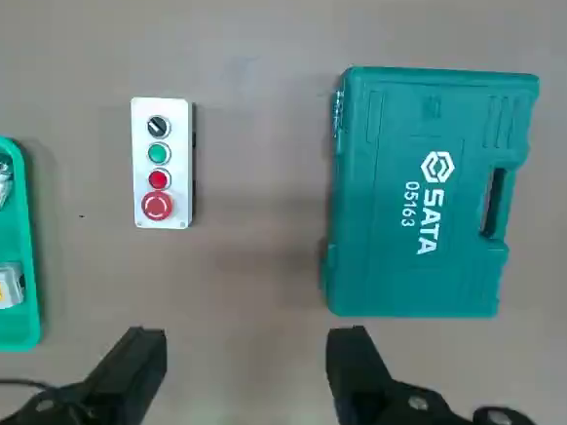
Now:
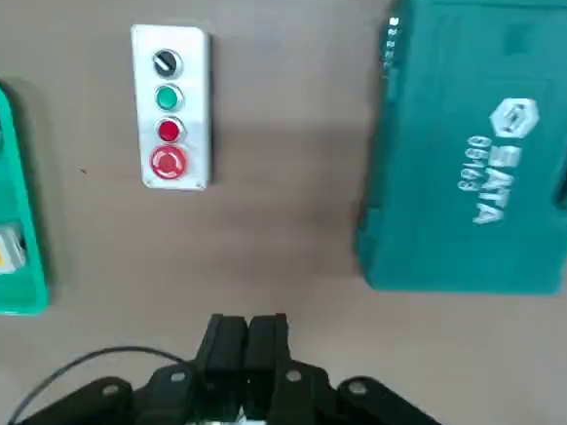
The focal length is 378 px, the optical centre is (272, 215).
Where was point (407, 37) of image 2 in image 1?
[348, 106]
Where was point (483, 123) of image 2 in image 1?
[415, 171]
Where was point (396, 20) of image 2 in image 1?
[341, 93]
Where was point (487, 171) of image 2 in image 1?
[424, 210]
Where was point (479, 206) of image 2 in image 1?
[421, 239]
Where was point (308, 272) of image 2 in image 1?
[280, 305]
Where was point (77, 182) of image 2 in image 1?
[76, 226]
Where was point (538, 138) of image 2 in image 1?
[459, 183]
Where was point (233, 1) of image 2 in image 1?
[213, 79]
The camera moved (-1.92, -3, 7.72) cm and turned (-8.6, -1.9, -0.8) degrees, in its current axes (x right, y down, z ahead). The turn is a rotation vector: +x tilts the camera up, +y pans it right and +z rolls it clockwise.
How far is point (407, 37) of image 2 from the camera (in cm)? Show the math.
In image 1: (348, 106)
Lens distortion: small
Corrected for the turn = (348, 106) rotated by (8.6, 1.9, 0.8) degrees = (368, 41)
Parallax in x = 368 − 407 = -39 px
Pixels from centre = 368 − 272 = 96 px
Depth = (focal length × move right − pixels from centre × move ahead) / parallax = (378 × (-1.92) − 96 × 7.72) / (-39) = (-725.76 − 741.12) / (-39) = -1466.88 / (-39) = 37.6 cm
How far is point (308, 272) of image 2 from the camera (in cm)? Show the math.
In image 1: (280, 305)
Lens distortion: small
Corrected for the turn = (280, 305) rotated by (8.6, 1.9, 0.8) degrees = (291, 247)
Parallax in y = 247 − 272 = -25 px
Pixels from centre = 247 − 215 = 32 px
Depth = (focal length × move down − pixels from centre × move ahead) / parallax = (378 × (-3) − 32 × 7.72) / (-25) = (-1134 − 247.04) / (-25) = -1381.04 / (-25) = 55.2 cm
